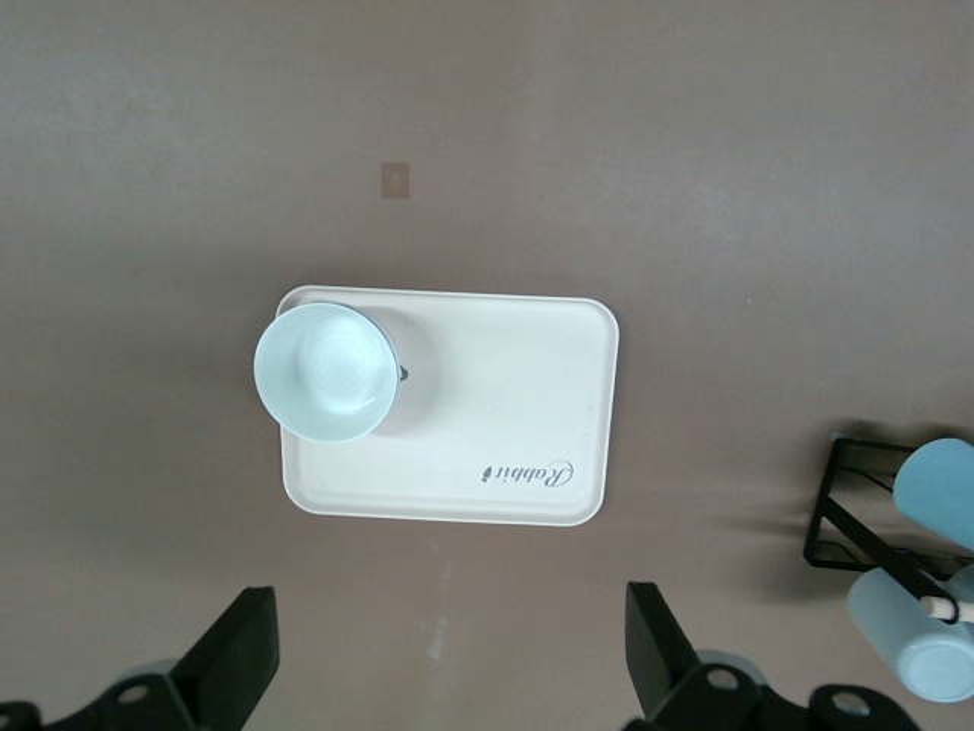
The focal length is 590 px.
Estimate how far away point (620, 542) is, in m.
0.586
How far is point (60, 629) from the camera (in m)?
0.625
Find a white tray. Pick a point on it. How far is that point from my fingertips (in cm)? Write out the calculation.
Where the fingertips would meet: at (454, 595), depth ≈ 16.4 cm
White tray: at (492, 434), depth ≈ 56.0 cm
Forward = object depth − fingertip depth = 56.0 − 16.4 = 39.6 cm
Right of the fingertips ≈ 1.1 cm
Down from the fingertips ≈ -0.3 cm
Total distance = √(forward² + right² + down²) = √(39.6² + 1.1² + (-0.3)²) = 39.6 cm
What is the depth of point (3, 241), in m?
0.526
